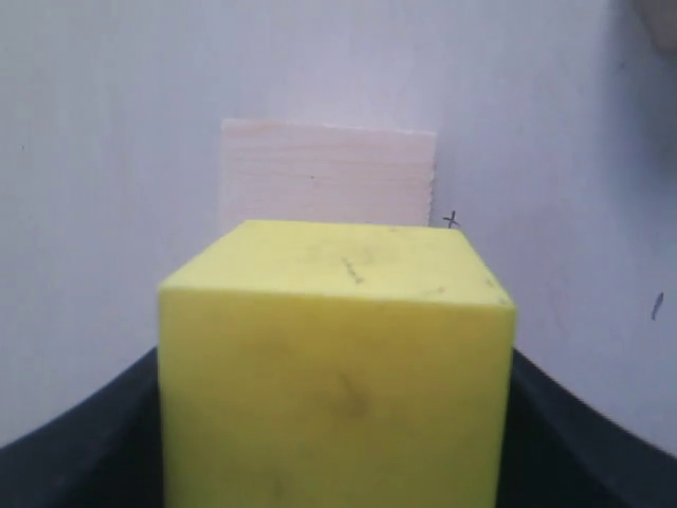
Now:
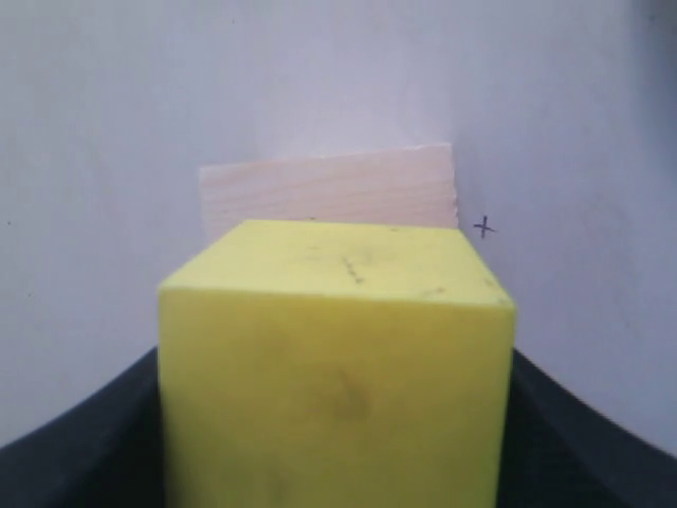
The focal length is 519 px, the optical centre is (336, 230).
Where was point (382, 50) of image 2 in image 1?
[390, 52]
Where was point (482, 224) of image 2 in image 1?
[450, 218]
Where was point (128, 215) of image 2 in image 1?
[138, 159]
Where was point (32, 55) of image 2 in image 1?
[74, 0]
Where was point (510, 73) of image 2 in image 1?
[494, 92]
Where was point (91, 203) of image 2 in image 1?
[106, 143]
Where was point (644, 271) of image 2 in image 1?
[578, 278]
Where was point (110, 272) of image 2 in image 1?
[112, 208]
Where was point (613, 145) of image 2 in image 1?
[569, 167]
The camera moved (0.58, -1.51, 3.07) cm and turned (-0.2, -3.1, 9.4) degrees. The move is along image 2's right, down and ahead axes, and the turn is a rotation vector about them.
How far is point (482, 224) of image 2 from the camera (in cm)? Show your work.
Same point in image 1: (450, 218)
Lens distortion: small
Corrected for the turn = (450, 218) rotated by (0.2, 3.1, -9.4) degrees = (476, 195)
Parallax in y = 195 - 224 = -29 px
Pixels from centre = 195 - 230 = -35 px
Depth = (focal length × move down - pixels from centre × move ahead) / parallax = (519 × (-1.51) - (-35) × 3.07) / (-29) = (-783.69 - (-107.45)) / (-29) = -676.24 / (-29) = 23.3 cm
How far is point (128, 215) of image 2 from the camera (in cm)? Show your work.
Same point in image 1: (138, 159)
Lens distortion: small
Corrected for the turn = (138, 159) rotated by (0.2, 3.1, -9.4) degrees = (161, 189)
Parallax in x = 161 - 128 = 33 px
Pixels from centre = 161 - 336 = -175 px
Depth = (focal length × move right - pixels from centre × move ahead) / parallax = (519 × 0.58 - (-175) × 3.07) / 33 = (301.02 - (-537.25)) / 33 = 838.27 / 33 = 25.4 cm
